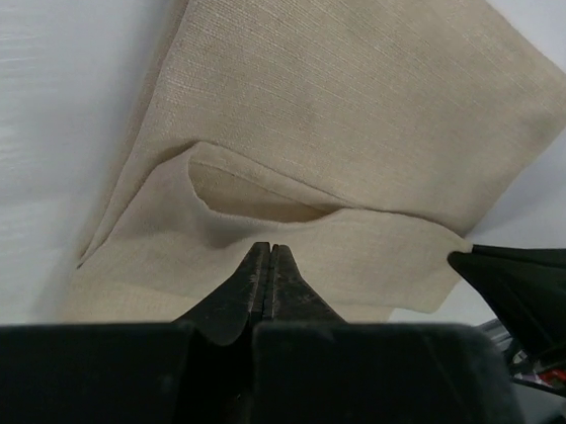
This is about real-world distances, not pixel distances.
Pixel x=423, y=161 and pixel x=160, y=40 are 15cm apart.
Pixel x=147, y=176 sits 17cm from the camera.
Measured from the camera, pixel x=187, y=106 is 15cm away.
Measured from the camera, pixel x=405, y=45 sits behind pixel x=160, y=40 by 3cm.
